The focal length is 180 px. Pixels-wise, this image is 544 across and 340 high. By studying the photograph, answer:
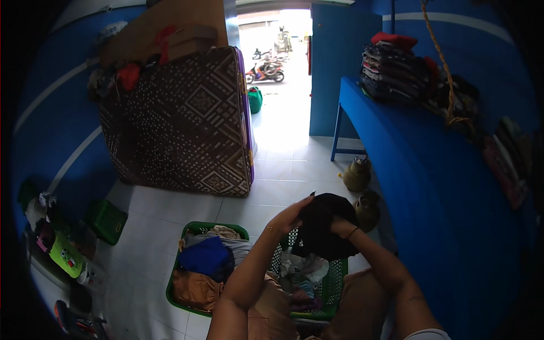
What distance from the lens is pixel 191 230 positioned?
3.137 feet

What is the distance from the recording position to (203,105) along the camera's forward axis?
106.7cm

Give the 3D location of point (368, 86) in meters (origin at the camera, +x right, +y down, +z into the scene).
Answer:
(0.498, -0.471, 0.803)

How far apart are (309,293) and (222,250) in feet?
1.878

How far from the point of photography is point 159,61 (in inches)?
35.35

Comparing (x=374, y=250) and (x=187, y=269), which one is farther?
(x=187, y=269)

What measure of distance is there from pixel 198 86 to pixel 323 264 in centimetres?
145.2

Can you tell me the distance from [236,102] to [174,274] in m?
1.108

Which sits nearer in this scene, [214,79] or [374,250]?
[374,250]

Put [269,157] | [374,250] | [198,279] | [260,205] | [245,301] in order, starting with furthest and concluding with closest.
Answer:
[269,157] > [260,205] > [198,279] > [374,250] > [245,301]

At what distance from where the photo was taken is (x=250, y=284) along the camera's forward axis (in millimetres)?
300

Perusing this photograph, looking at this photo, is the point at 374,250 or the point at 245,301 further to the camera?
the point at 374,250

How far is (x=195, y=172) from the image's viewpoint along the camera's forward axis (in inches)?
53.03

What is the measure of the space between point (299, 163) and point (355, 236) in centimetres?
139.9

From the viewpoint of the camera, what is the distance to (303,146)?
2.012 meters

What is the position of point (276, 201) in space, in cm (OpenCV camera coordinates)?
(-2.5, 25.7, 144.0)

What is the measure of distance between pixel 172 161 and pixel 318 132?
1.583 m

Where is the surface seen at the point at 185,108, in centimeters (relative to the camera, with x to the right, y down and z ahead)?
(-69.2, -45.6, 109.3)

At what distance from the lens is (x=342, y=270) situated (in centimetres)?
77.2

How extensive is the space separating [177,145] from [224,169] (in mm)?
459

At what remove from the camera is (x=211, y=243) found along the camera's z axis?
32.39 inches

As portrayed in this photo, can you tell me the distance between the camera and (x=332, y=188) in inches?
58.87

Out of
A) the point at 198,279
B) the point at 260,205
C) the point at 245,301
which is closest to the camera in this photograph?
the point at 245,301
